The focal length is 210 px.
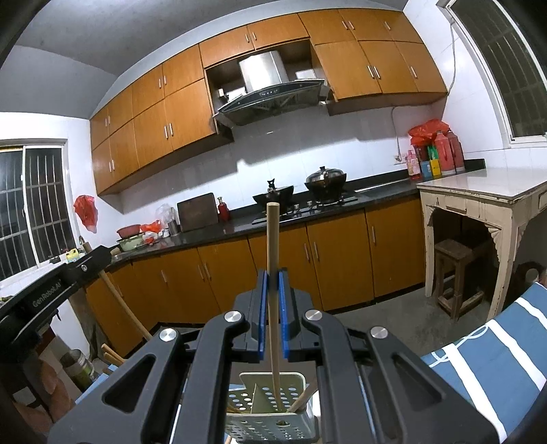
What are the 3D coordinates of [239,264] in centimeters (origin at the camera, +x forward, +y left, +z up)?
(141.1, 22.9, -29.5)

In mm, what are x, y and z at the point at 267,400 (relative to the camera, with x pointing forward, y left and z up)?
(214, 8, -249)

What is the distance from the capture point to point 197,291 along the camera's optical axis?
151.4cm

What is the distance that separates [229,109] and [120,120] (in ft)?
4.28

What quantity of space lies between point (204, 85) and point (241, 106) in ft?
1.42

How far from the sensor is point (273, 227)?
0.11 meters

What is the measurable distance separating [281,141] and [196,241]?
1106 millimetres

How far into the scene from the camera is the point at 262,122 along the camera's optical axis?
177.3 cm

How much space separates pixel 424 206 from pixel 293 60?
1.68 m

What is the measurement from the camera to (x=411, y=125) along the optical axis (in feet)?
5.10

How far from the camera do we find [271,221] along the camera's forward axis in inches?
4.17

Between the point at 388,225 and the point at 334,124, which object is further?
the point at 334,124

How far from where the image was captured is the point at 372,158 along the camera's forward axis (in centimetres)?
168.5

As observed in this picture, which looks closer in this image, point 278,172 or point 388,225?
point 388,225

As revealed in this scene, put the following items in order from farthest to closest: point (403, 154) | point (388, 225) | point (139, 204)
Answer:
point (139, 204) → point (403, 154) → point (388, 225)

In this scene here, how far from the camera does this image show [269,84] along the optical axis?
4.612ft

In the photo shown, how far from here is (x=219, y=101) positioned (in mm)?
1652
